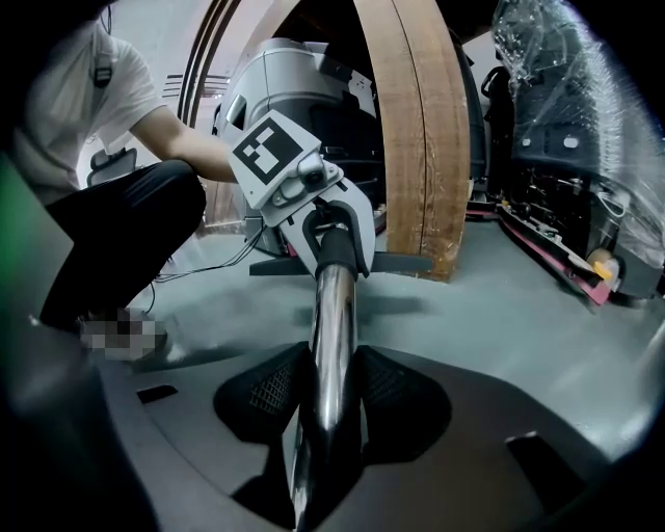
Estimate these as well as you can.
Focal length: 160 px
- sensor-to-spot at pixel [396, 283] distance: 34.4 cm
- sensor-to-floor nozzle seen at [400, 263] distance: 19.3 cm
- sensor-to-spot at pixel [382, 325] distance: 25.6 cm
- sensor-to-spot at pixel [259, 165] distance: 12.7 cm
- sensor-to-spot at pixel [466, 347] distance: 18.6 cm
- sensor-to-spot at pixel [292, 371] distance: 7.6 cm
- camera-to-spot at pixel [342, 218] distance: 18.2 cm
